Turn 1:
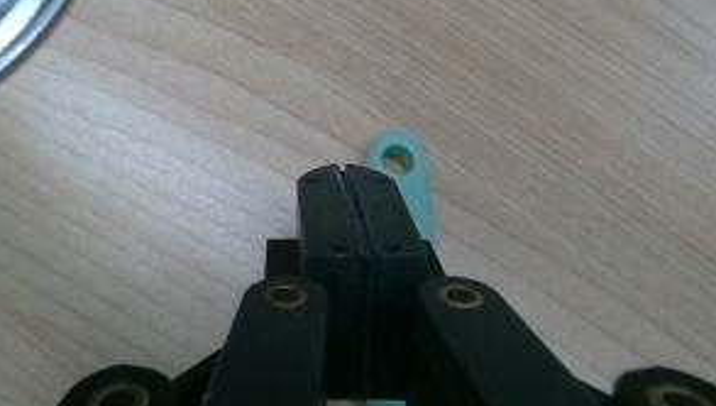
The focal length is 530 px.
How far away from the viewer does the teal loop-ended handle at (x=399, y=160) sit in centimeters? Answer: Roughly 13.6 cm.
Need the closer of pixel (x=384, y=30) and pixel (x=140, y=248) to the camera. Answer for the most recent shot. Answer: Pixel (x=140, y=248).
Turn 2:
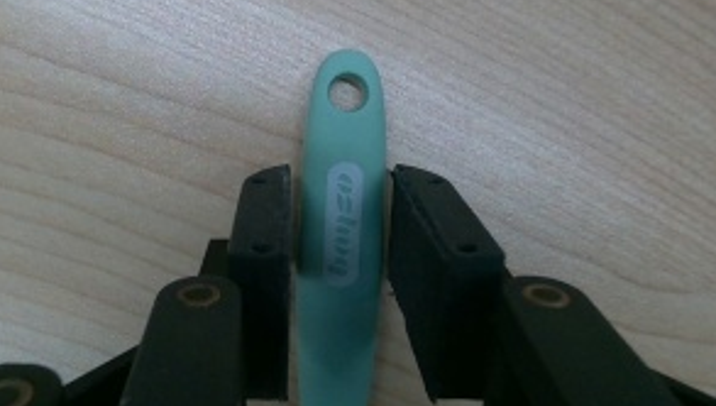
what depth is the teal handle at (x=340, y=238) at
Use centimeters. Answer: Roughly 8.9 cm.
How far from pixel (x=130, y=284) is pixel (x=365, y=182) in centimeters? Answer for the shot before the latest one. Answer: Roughly 5.9 cm.
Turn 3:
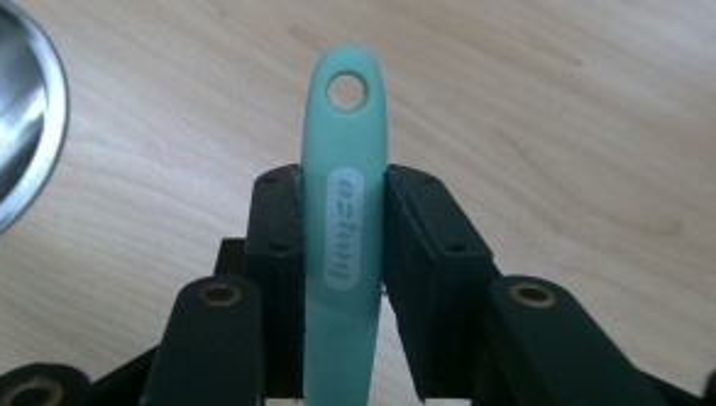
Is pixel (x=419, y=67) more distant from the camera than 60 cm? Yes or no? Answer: No.
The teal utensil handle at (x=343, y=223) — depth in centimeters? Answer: Roughly 10.0 cm.
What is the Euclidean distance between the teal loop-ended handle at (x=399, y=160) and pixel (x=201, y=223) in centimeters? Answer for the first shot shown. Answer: Roughly 5.1 cm.
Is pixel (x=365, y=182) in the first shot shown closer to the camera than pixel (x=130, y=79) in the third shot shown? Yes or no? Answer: Yes.
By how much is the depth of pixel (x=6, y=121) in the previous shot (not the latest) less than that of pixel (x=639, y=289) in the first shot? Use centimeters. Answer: 3.4 cm.
